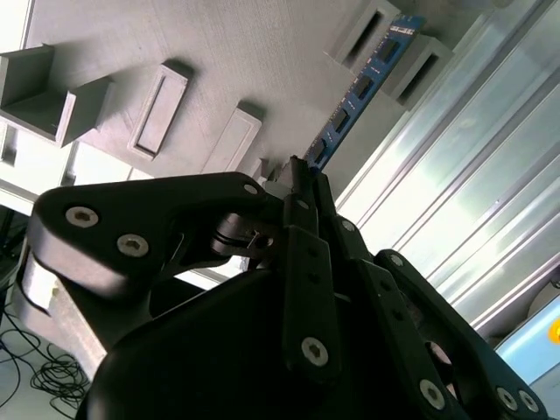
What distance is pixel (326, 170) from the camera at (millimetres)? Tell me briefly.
230 mm.

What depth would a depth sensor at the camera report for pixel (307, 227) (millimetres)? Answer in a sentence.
That's 107 mm.

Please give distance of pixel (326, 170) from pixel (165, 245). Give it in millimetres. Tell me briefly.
Roughly 166 mm.

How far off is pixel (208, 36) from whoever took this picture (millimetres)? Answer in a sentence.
It's roughly 189 mm from the lens.

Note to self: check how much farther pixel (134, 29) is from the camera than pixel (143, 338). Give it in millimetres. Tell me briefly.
About 128 mm.

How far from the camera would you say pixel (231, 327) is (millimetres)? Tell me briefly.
Maybe 69 mm.

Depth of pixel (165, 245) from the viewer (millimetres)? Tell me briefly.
78 mm from the camera.

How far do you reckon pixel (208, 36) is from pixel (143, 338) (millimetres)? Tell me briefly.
Close to 175 mm.

